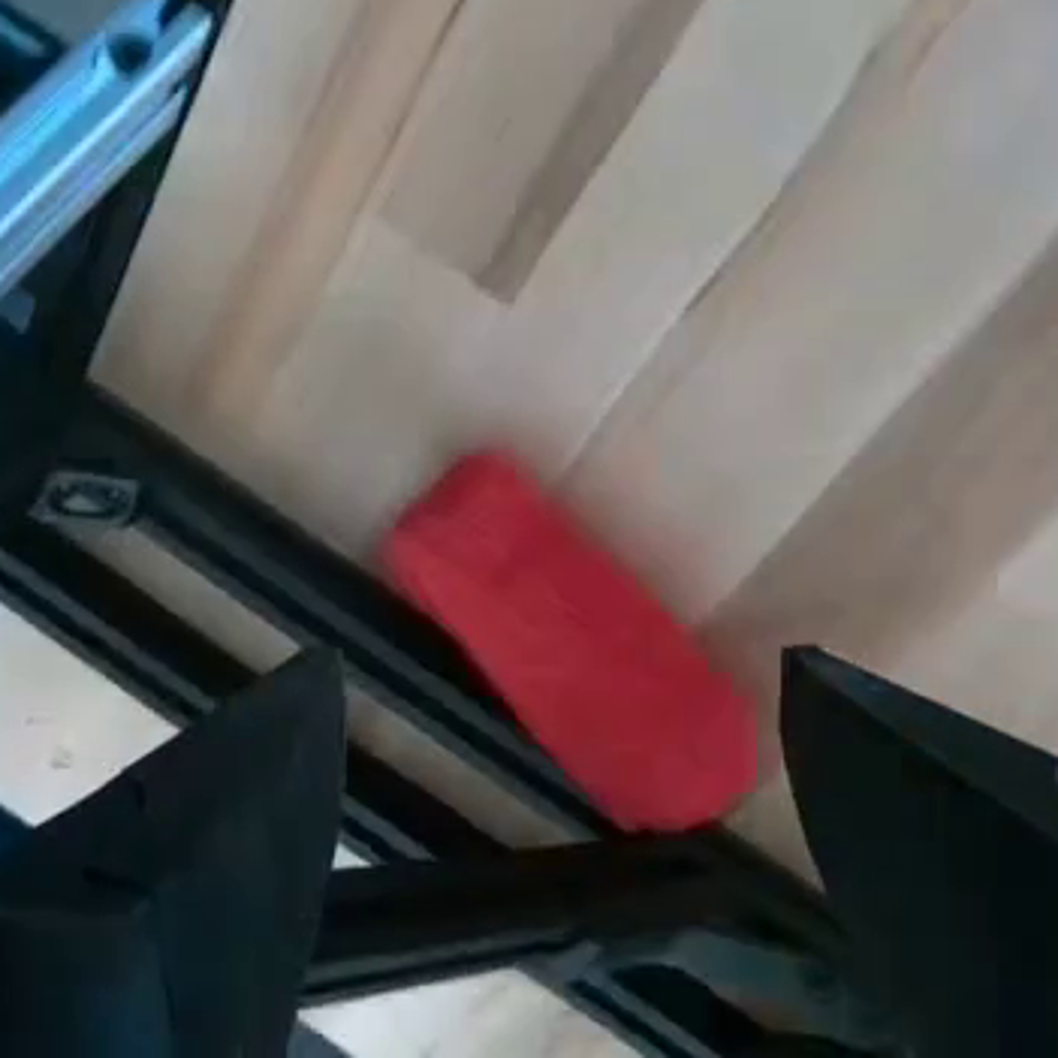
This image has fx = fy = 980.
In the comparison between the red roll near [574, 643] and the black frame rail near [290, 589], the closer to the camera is the red roll.
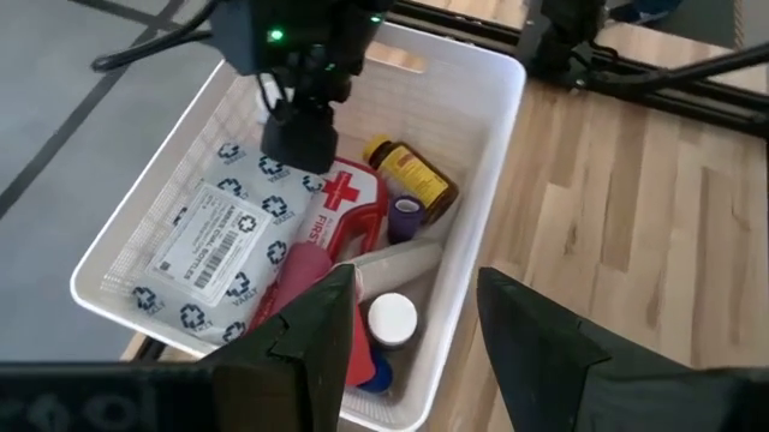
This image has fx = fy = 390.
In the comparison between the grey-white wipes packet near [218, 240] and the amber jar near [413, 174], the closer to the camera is the grey-white wipes packet.
